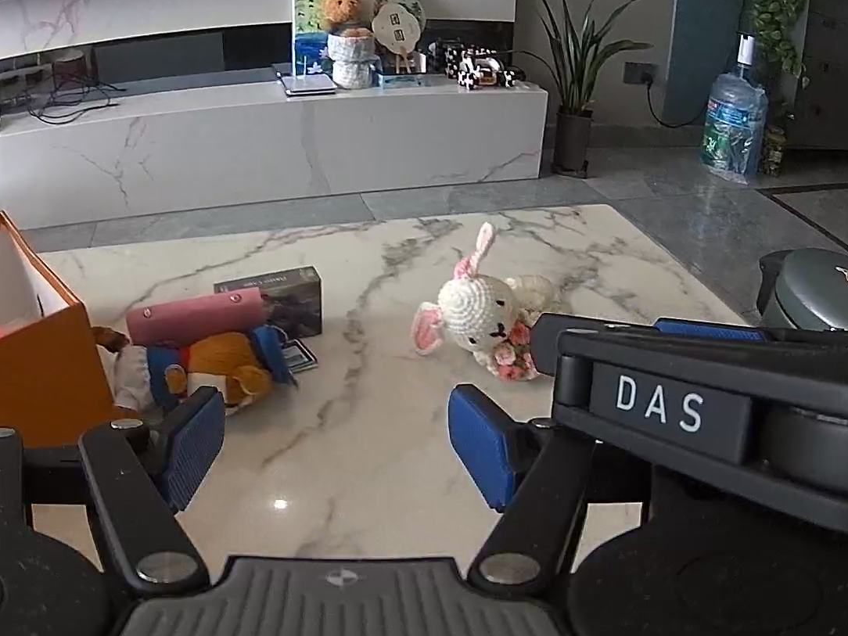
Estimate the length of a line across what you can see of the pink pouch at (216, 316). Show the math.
True size ≈ 10.6 cm
Endpoints: (127, 332), (268, 308)
Size in pixels = √((268 - 127)² + (332 - 308)²) = 143 px
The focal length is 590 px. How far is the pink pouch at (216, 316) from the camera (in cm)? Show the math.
Depth = focal length · true size / size in pixels = 590 · 10.6 / 143 = 43.7 cm
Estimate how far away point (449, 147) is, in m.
1.75
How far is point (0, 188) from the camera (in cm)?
149.8
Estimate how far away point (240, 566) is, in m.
0.06
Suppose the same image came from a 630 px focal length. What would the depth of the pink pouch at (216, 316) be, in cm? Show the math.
Depth = focal length · true size / size in pixels = 630 · 10.6 / 143 = 46.7 cm
